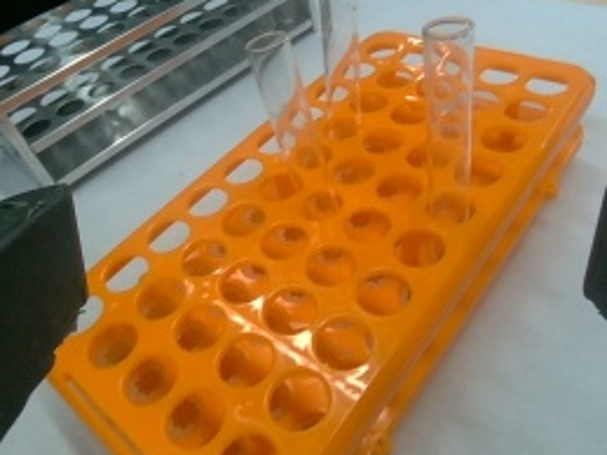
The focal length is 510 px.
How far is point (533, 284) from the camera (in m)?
0.215
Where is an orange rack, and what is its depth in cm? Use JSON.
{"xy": [247, 367], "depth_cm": 16.3}
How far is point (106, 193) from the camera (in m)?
0.318
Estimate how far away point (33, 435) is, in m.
0.210
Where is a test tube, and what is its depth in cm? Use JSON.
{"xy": [451, 31], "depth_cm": 15.0}
